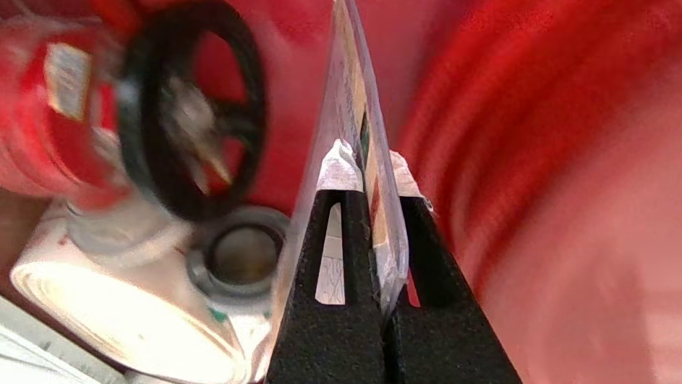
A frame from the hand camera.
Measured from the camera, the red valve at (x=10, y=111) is 21.5 cm away.
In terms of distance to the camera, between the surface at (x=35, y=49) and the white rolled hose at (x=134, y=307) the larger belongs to the white rolled hose at (x=134, y=307).
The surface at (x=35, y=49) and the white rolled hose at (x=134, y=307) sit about 25.2 cm from each other.
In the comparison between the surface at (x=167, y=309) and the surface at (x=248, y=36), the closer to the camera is the surface at (x=248, y=36).
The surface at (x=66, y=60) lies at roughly 22.0 cm from the camera.
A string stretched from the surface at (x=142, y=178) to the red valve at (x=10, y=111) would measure 8.7 cm.
